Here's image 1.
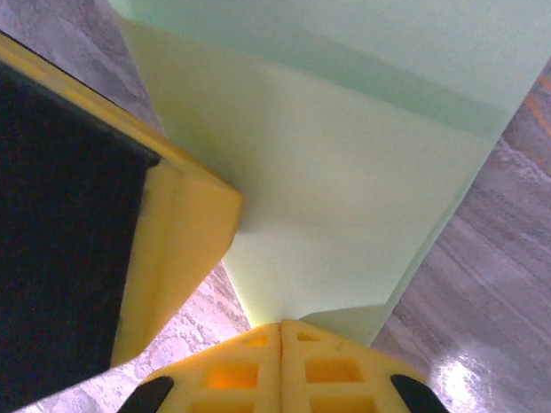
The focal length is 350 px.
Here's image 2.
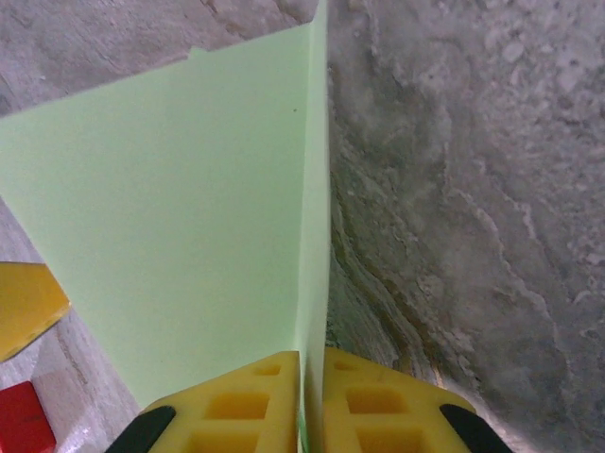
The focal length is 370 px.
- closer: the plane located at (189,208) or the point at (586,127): point at (586,127)
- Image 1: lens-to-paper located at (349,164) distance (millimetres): 73
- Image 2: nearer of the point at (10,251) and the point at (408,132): point at (408,132)
